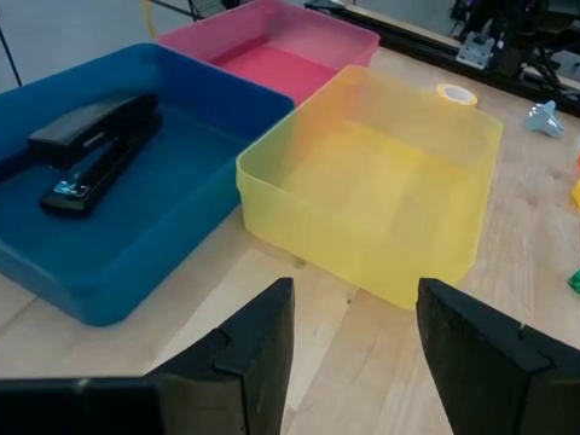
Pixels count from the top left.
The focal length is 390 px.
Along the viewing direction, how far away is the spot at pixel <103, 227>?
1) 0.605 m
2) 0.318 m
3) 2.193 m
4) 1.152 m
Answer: 2) 0.318 m
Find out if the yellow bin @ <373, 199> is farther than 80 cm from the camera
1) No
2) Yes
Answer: 1) No
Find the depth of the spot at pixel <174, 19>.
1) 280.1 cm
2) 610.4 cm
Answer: 1) 280.1 cm
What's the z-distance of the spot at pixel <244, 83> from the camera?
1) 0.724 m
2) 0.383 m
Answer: 2) 0.383 m
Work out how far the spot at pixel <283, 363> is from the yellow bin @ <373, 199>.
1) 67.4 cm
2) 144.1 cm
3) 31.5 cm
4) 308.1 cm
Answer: 3) 31.5 cm
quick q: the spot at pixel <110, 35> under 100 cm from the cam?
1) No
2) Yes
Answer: 1) No
